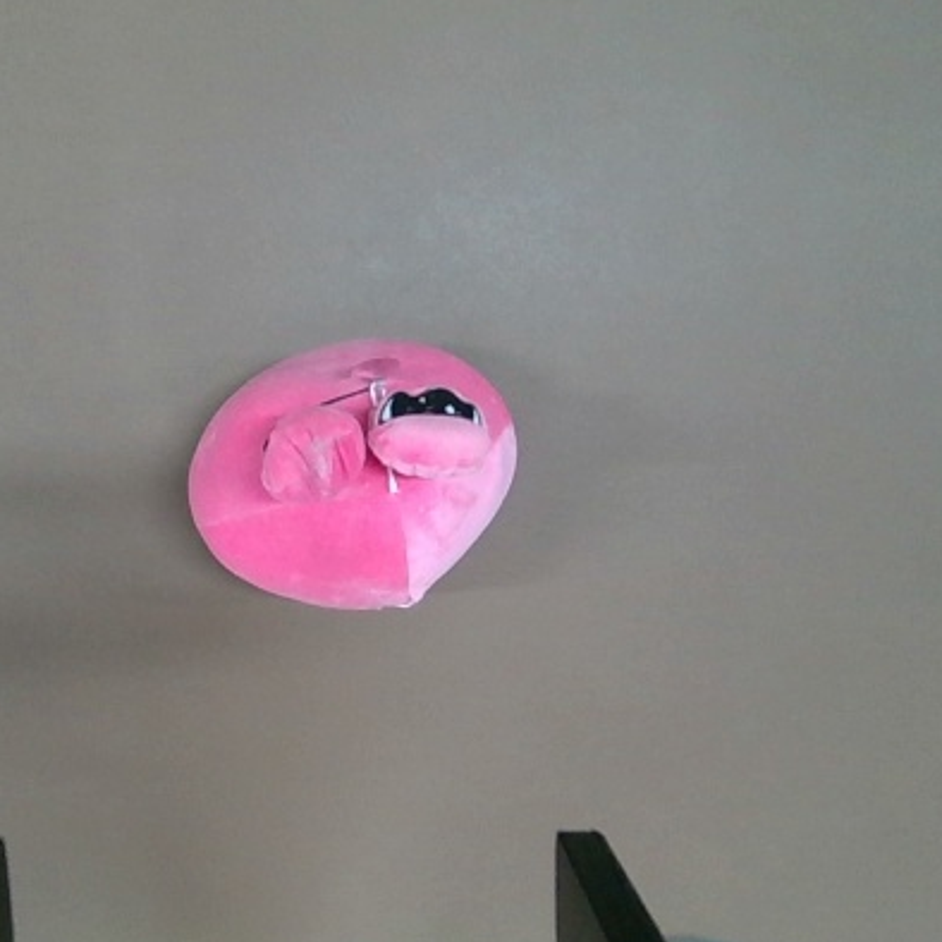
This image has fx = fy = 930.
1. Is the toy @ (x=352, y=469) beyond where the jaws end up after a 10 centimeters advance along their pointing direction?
yes
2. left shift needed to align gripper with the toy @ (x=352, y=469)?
no
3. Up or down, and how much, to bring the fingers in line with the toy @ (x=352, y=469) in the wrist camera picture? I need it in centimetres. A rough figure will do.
up 5 centimeters
